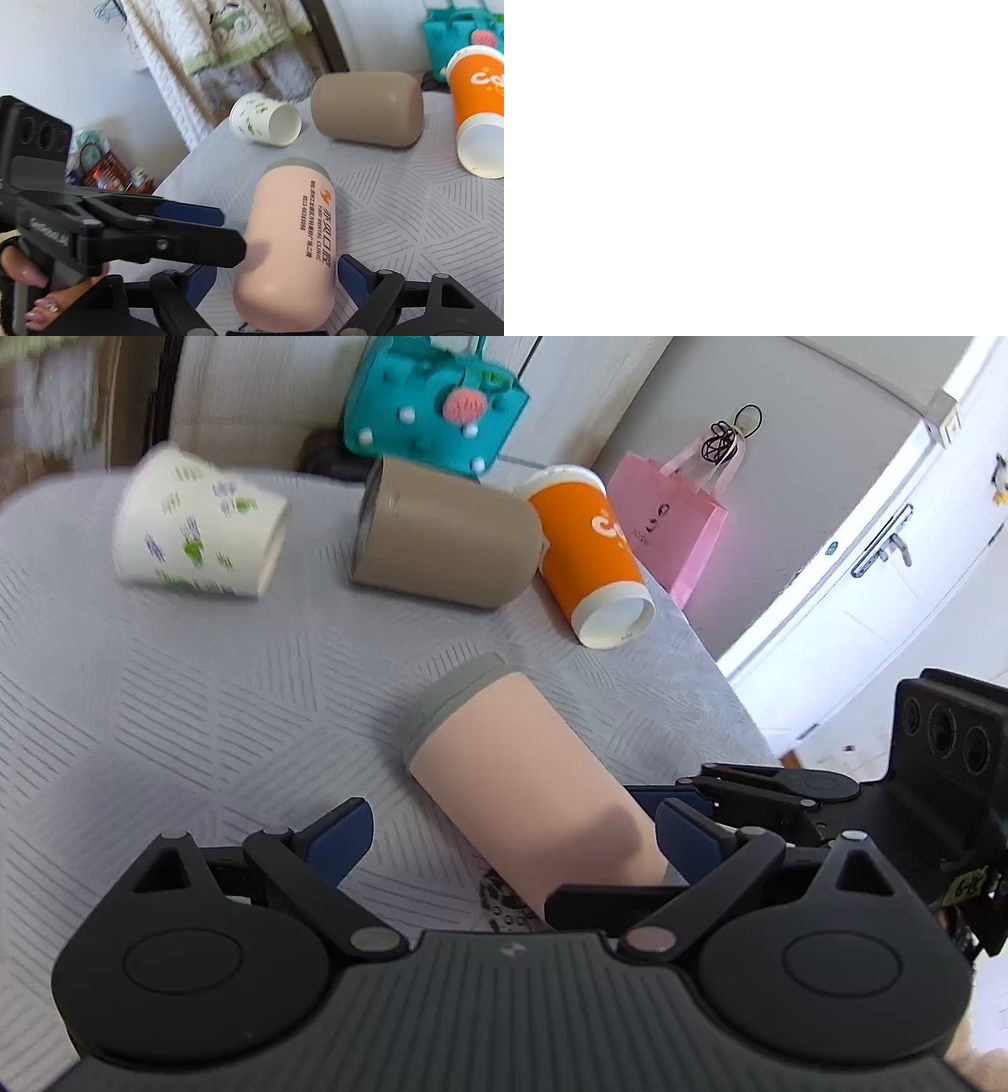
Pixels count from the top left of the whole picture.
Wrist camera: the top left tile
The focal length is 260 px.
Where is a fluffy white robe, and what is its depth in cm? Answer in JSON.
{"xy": [210, 18], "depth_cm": 58.7}
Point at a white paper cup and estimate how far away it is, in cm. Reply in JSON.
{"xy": [262, 123], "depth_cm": 29.3}
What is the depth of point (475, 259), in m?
0.13
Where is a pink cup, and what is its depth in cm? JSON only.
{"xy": [291, 238], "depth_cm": 13.1}
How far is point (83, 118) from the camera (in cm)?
96.6
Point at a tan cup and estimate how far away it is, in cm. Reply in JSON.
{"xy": [366, 113], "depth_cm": 21.9}
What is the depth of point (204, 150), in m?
0.42
